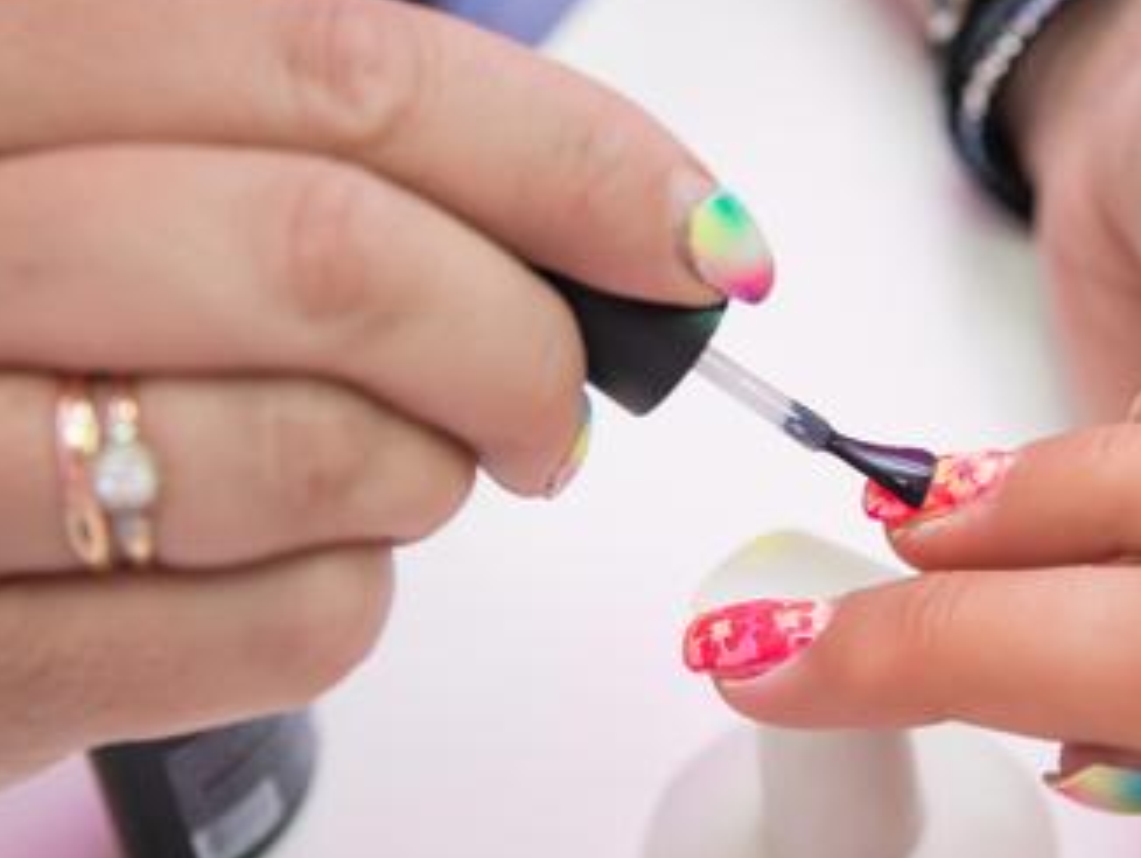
Distance from camera: which is greater, the white cone-shaped nail rest or the gold ring near (x=78, y=478)?
the white cone-shaped nail rest
Distance from camera: which is greater, the black nail polish bottle or the ring with gemstone near (x=124, y=474)?
the black nail polish bottle
Distance from camera: which is greater, the spot at pixel (x=649, y=43) or the spot at pixel (x=981, y=495)?
the spot at pixel (x=649, y=43)
Distance from camera: which is greater, the nail polish brush or the spot at pixel (x=652, y=716)?
the spot at pixel (x=652, y=716)
Quick check: how far is the nail polish brush near (x=684, y=348) from the ring with gemstone near (x=124, y=474), in cm?
My estimate is 6.0 centimetres.
Need depth of the spot at pixel (x=544, y=411) from the camera. Answer in cm.
Depth: 32.5 centimetres.
Distance between the white cone-shaped nail rest near (x=845, y=852) and the black nail polish bottle near (x=208, y=796) please
Answer in cm.
I get 7.5 centimetres.
